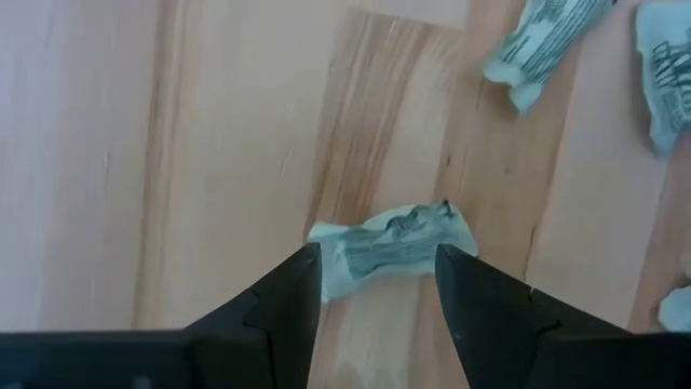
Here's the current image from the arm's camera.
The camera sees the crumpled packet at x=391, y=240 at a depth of 116 mm.
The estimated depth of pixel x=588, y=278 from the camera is 131 mm.
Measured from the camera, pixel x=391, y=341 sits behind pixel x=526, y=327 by 67 mm.
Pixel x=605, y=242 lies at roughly 130 mm from the camera.
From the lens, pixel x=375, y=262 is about 116 mm away.
